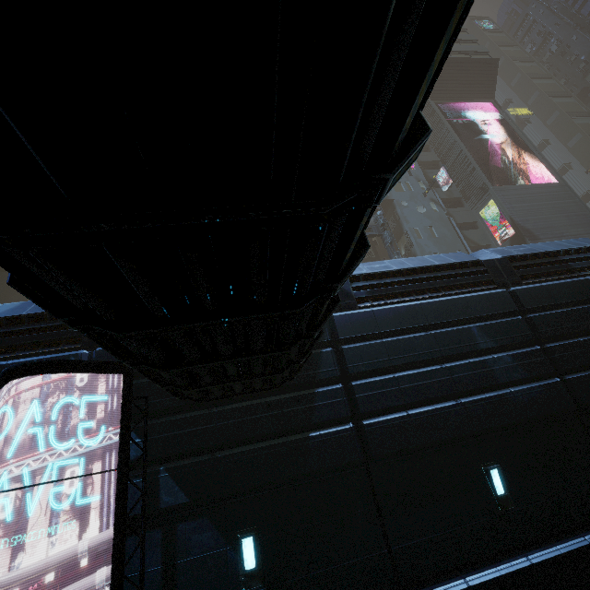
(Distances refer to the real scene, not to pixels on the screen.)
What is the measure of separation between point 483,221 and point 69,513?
36300 mm

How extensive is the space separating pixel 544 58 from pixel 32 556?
104 m

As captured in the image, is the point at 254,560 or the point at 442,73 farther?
the point at 442,73

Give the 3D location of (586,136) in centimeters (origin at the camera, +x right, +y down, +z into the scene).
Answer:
(4599, -2492, 4650)

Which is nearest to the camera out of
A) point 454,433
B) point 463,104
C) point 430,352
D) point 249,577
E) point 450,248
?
point 249,577

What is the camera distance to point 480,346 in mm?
8234

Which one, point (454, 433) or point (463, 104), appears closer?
point (454, 433)

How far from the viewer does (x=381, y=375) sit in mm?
7754

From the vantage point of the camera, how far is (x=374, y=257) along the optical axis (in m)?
27.2

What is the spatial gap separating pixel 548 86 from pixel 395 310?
73.6m

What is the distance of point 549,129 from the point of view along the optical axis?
51.5m

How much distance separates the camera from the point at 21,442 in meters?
6.24

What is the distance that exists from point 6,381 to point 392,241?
2310 cm

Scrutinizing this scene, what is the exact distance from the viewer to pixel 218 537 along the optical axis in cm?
585

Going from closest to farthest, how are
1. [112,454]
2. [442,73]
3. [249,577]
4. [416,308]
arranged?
[249,577]
[112,454]
[416,308]
[442,73]

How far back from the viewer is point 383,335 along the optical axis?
816 centimetres

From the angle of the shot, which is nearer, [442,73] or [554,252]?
[554,252]

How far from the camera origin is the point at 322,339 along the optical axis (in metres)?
7.82

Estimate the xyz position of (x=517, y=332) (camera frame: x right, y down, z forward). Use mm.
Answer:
(6468, 1085, 8570)

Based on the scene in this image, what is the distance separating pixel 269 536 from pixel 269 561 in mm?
383

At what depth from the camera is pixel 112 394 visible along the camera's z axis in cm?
667

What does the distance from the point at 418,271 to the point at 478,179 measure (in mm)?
27343

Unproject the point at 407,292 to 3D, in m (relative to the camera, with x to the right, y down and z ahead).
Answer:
(3.69, -0.08, 9.64)
